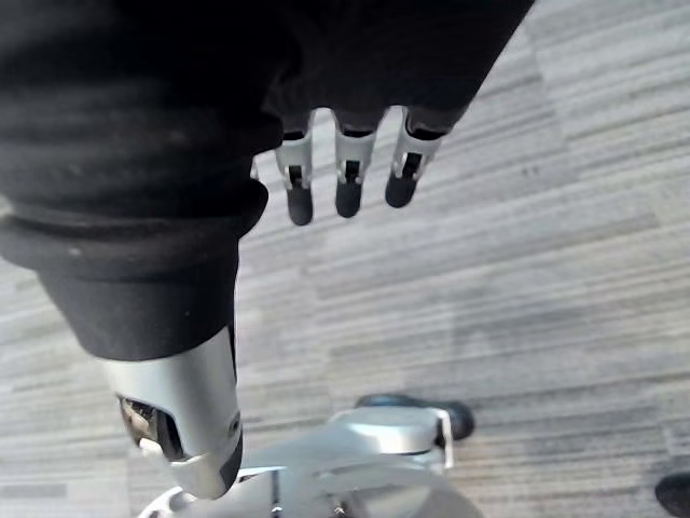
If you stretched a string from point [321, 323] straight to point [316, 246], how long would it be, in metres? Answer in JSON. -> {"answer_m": 0.149}
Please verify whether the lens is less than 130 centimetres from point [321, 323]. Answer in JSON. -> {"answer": true}
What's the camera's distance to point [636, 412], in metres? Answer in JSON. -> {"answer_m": 0.439}
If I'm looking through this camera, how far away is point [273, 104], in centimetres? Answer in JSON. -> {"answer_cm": 6.0}
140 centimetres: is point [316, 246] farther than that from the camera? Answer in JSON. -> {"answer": false}
